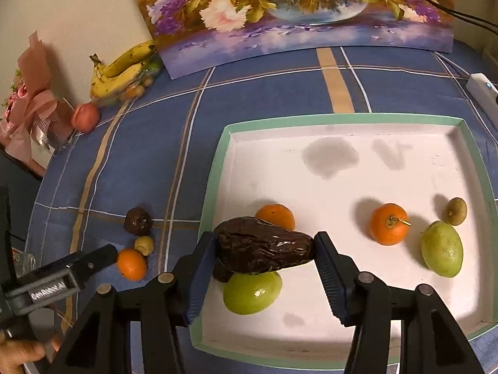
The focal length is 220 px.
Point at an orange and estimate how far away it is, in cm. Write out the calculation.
Position in the image: (276, 214)
Opposite edges: (261, 207), (294, 221)
Size in the image = sqrt((294 - 261)**2 + (221 - 207)**2) = 36 px
True size ~ 3.0 cm
Depth = focal length * true size / size in the image = 220 * 3.0 / 36 = 18.3 cm
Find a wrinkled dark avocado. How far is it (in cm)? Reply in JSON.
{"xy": [253, 246], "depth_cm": 10.7}
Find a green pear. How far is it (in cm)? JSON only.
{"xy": [441, 244], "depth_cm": 12.1}
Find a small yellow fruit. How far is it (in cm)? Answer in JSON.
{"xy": [143, 244], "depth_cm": 20.7}
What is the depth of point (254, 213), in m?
0.212
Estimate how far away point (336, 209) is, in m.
0.193
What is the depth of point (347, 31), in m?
0.284
